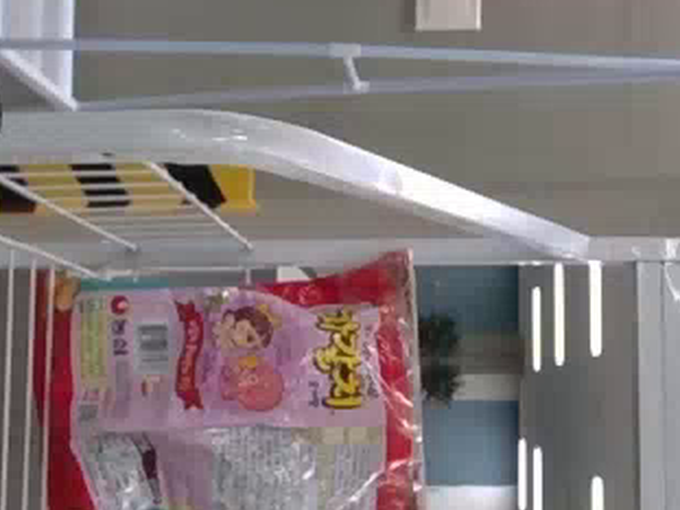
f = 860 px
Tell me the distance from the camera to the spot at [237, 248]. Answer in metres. It's roughly 0.541 metres from the lens.
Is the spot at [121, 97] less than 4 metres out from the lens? yes
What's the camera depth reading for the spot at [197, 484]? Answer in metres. I'd estimate 0.464 metres.
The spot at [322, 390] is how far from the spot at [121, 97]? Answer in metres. I get 1.267 metres.
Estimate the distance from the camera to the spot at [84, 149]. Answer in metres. Maybe 0.304 metres.
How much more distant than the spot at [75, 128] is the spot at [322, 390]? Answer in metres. 0.170 metres behind.
